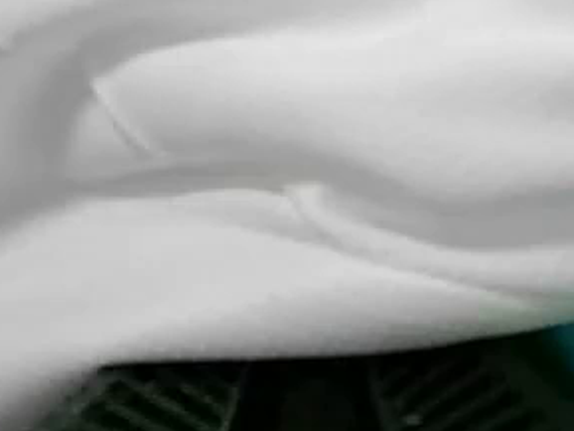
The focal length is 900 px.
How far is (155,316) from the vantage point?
12.2 cm

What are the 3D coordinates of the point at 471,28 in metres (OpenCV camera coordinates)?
(0.024, -0.024, 0.113)

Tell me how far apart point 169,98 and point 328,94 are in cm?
2.3

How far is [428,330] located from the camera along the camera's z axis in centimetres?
11.5

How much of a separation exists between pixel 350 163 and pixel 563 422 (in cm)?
4.0

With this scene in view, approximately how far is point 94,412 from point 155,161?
3.4 centimetres

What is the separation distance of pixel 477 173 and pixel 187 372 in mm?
46

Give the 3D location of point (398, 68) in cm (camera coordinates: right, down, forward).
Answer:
(1.4, -1.9, 11.4)

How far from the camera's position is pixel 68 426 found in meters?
0.11

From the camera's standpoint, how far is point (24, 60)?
0.424 feet

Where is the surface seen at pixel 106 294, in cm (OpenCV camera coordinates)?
(-2.4, 1.1, 12.7)

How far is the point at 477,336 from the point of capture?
0.383 feet

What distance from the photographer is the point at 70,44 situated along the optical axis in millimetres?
128

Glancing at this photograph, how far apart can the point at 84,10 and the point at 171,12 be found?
12 millimetres

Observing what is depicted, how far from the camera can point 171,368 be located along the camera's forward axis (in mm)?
122

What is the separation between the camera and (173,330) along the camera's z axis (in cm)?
12.0

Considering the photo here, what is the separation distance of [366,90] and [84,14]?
0.137 ft

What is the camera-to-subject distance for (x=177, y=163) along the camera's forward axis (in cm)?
12.6
